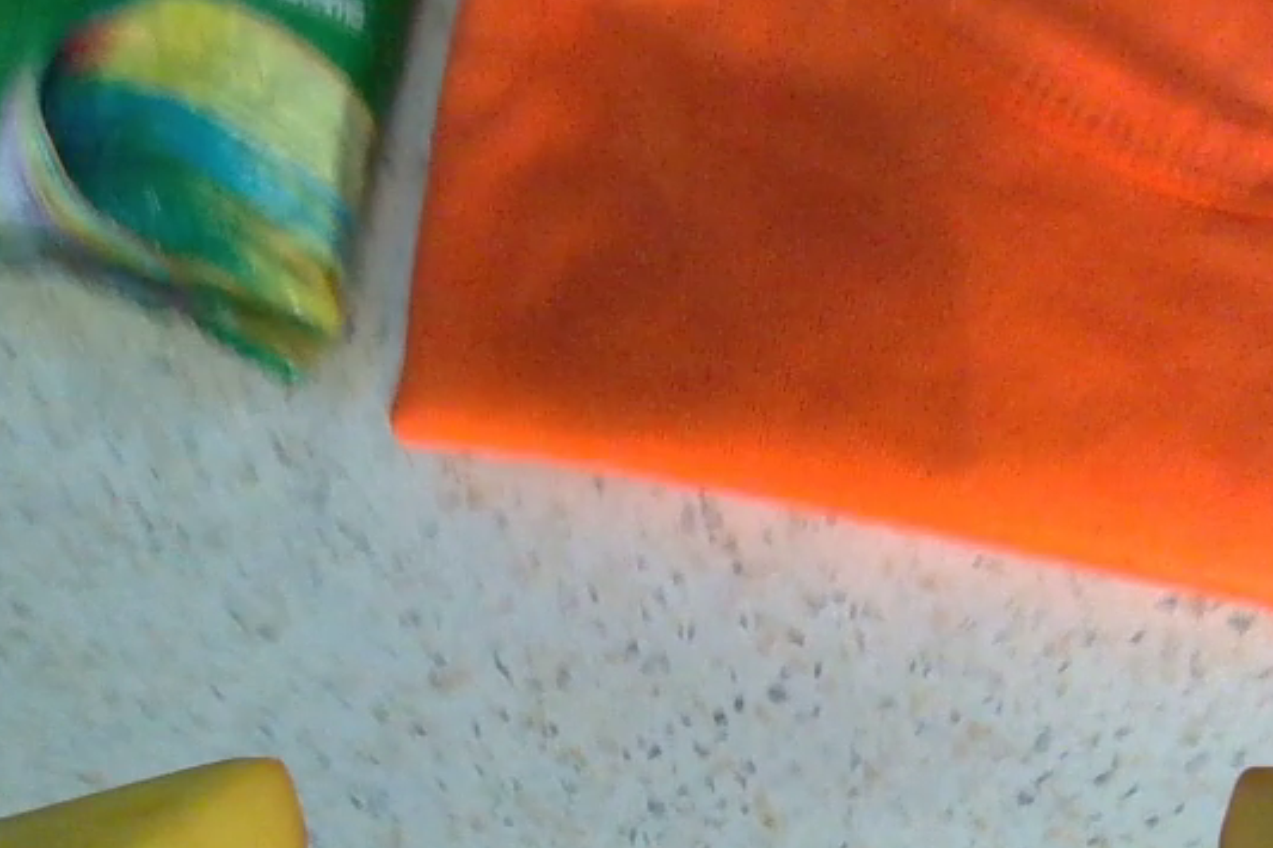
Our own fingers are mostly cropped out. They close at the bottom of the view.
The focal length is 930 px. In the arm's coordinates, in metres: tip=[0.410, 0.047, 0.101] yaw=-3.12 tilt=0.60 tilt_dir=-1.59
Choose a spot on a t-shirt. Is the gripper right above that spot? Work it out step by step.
T-shirt: pixel (935, 263)
Spot straight below the gripper: (745, 706)
Error right in the picture: about 0.033 m
Error up in the picture: about 0.078 m
Picture right, in the arm's axes = (cos(yaw), sin(yaw)) = (cos(-3.12), sin(-3.12)) = (-1.000, -0.022)
Picture up, in the arm's axes = (-sin(yaw), cos(yaw)) = (0.022, -1.000)
Move = error right * picture right + error up * picture up = 0.033 * (-1.000, -0.022) + 0.078 * (0.022, -1.000) = (-0.031, -0.079) m
Target = tip + move = (0.410, 0.047) + (-0.031, -0.079) = (0.379, -0.032) m
Length of the move = sqrt((-0.031)^2 + (-0.079)^2) = 0.085 m
Lined up (within 0.02 m)? 0.085 >= 0.02, so no
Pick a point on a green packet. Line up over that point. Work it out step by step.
Green packet: pixel (197, 120)
Spot straight below the gripper: (745, 706)
Error right in the picture: about -0.105 m
Error up in the picture: about 0.110 m
Picture right, in the arm's axes = (cos(yaw), sin(yaw)) = (cos(-3.12), sin(-3.12)) = (-1.000, -0.022)
Picture up, in the arm's axes = (-sin(yaw), cos(yaw)) = (0.022, -1.000)
Move = error right * picture right + error up * picture up = -0.105 * (-1.000, -0.022) + 0.110 * (0.022, -1.000) = (0.107, -0.108) m
Target = tip + move = (0.410, 0.047) + (0.107, -0.108) = (0.517, -0.061) m
Length of the move = sqrt(0.107^2 + (-0.108)^2) = 0.152 m
Lined up before the move (within 0.02 m)? 0.152 >= 0.02, so no
